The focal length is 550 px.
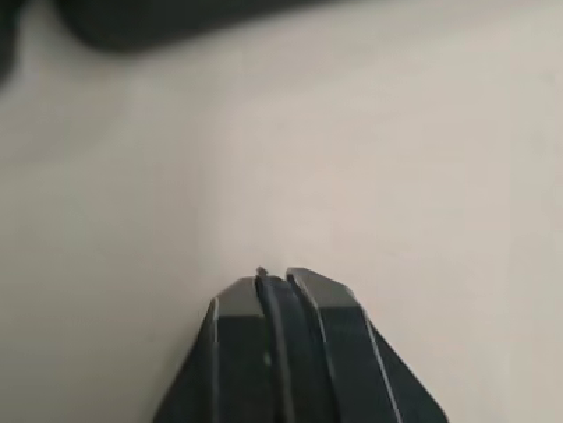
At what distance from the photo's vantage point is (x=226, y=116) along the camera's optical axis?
124 millimetres

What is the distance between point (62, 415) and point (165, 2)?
3.25 inches

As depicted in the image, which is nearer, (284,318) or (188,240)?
(284,318)

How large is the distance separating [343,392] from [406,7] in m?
0.121

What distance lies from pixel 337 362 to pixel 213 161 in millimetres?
63

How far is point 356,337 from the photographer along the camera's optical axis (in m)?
0.069

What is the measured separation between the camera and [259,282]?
0.280 feet

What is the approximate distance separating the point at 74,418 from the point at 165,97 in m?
0.070

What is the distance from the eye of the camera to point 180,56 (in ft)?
0.423

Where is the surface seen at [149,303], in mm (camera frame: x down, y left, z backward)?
(17, 25, -100)

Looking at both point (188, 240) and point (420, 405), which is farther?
point (188, 240)

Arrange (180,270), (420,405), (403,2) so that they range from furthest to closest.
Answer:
1. (403,2)
2. (180,270)
3. (420,405)

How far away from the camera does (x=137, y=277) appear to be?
10.2 cm

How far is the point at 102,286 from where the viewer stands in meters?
0.100

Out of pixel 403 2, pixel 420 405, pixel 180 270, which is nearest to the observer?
pixel 420 405

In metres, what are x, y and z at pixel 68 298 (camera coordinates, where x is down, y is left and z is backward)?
(0.016, 0.039, -0.098)

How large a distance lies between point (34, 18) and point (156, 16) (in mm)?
32

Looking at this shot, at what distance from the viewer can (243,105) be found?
0.415 ft

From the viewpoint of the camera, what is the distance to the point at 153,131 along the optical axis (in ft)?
0.389

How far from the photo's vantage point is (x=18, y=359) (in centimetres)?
9.1

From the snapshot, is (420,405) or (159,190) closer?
(420,405)

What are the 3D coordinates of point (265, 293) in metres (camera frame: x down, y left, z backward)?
(0.012, 0.002, -0.078)

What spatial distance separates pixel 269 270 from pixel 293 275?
0.067 feet
